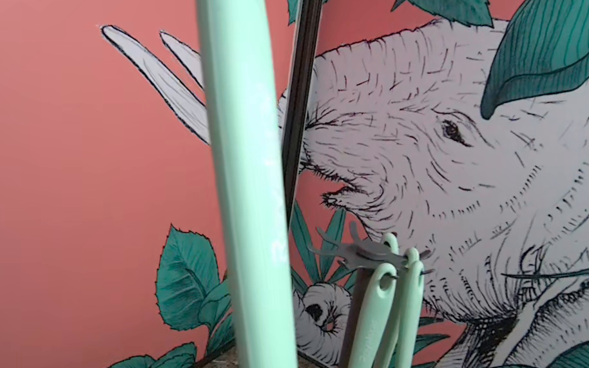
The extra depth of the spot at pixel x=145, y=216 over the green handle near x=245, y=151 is 60.1 cm.
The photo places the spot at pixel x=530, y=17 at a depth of 68.8 cm.
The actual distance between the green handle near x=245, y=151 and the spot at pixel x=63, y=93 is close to 54.0 cm.
